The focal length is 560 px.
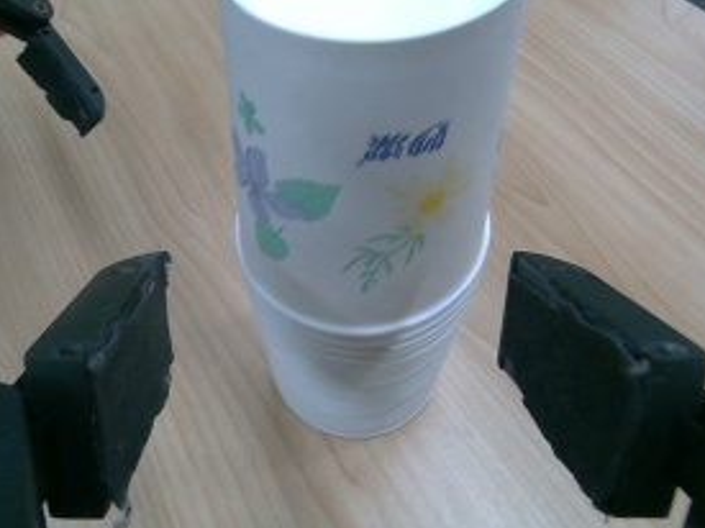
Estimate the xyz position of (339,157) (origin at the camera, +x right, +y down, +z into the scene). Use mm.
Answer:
(-3, -19, 101)

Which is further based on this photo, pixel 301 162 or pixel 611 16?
pixel 611 16

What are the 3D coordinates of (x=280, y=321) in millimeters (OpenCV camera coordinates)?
(-20, 16, 155)

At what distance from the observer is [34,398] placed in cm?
6.4

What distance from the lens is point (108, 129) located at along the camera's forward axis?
0.324m

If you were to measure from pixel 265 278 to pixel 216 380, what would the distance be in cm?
12.0

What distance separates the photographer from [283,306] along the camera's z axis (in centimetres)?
14.6

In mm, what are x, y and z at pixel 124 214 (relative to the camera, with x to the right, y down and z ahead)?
(-125, -27, 292)

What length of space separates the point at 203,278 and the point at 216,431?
0.253ft

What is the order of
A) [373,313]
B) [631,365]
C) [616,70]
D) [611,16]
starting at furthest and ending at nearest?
1. [611,16]
2. [616,70]
3. [373,313]
4. [631,365]

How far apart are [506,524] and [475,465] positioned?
2.3cm

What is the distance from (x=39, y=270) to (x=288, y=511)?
0.575 feet

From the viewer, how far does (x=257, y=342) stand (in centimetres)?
25.6

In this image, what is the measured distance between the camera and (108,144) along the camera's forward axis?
318 millimetres

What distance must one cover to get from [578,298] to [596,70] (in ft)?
1.026

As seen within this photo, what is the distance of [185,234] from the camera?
0.937 feet

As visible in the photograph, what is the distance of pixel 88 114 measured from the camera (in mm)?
217

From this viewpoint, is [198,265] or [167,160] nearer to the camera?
[198,265]

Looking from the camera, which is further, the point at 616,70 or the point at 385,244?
the point at 616,70

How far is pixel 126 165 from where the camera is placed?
0.309 m

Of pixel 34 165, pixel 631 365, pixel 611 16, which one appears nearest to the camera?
pixel 631 365

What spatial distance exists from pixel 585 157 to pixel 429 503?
20.1 cm

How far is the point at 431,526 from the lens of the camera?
8.57 inches
